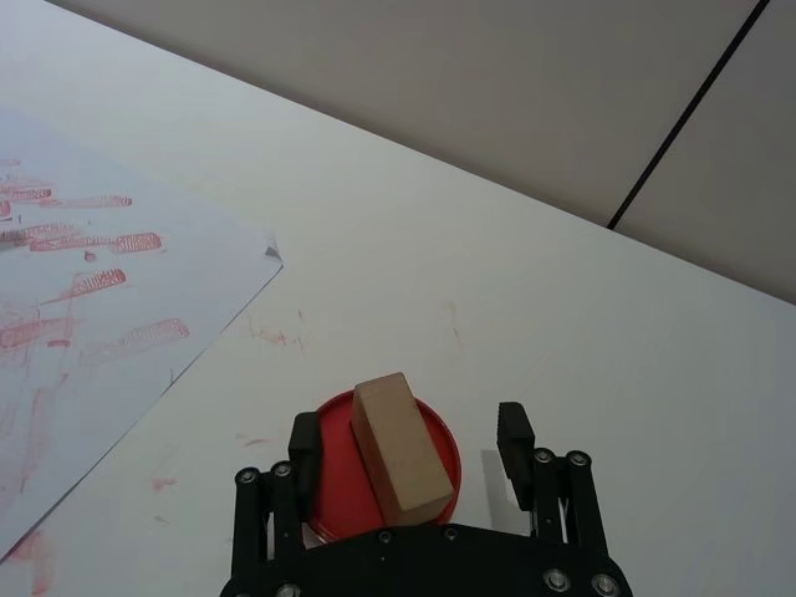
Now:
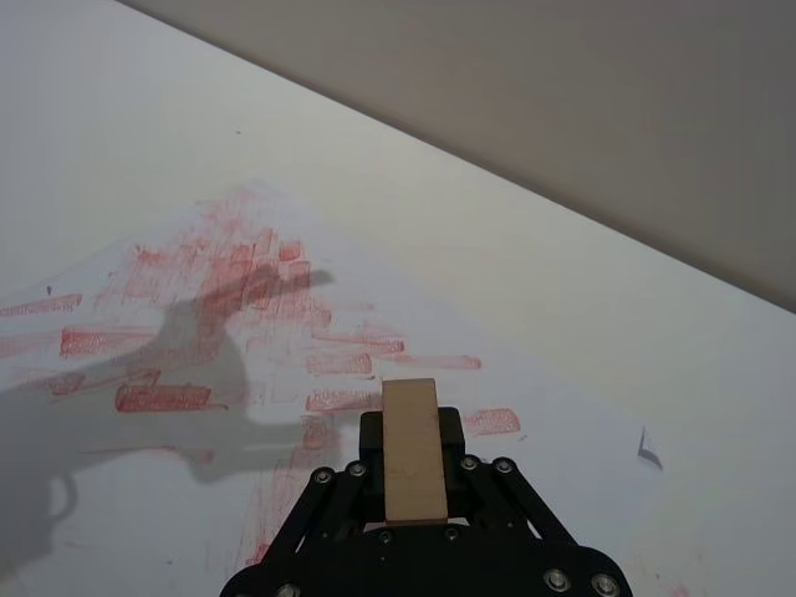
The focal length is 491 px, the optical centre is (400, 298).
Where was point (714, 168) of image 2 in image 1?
[345, 30]
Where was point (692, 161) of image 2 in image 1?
[329, 25]
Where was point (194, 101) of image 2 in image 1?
out of view
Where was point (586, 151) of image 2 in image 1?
[251, 25]
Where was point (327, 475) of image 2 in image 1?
on the gripper
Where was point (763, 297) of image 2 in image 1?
[408, 144]
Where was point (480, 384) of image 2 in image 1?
[128, 217]
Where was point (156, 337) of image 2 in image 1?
out of view
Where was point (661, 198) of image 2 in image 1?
[317, 64]
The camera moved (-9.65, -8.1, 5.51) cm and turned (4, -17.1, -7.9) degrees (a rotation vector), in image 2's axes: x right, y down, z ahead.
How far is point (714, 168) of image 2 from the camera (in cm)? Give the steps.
Same point in image 1: (345, 30)
Lens distortion: small
With the camera's turn undone = (345, 30) rotated by (-4, 17.1, 7.9) degrees = (527, 73)
Parallax in x = 527 - 714 = -187 px
Pixels from centre = 527 - 400 = 127 px
Depth = (focal length * move right - pixels from centre * move ahead) / parallax = (491 * (-9.65) - 127 * 5.51) / (-187) = (-4738.15 - 699.77) / (-187) = -5437.92 / (-187) = 29.1 cm
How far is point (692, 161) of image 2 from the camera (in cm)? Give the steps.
Same point in image 1: (329, 25)
Lens distortion: small
With the camera's turn undone = (329, 25) rotated by (-4, 17.1, 7.9) degrees = (511, 68)
Parallax in x = 511 - 692 = -181 px
Pixels from centre = 511 - 400 = 111 px
Depth = (focal length * move right - pixels from centre * move ahead) / parallax = (491 * (-9.65) - 111 * 5.51) / (-181) = (-4738.15 - 611.61) / (-181) = -5349.76 / (-181) = 29.6 cm
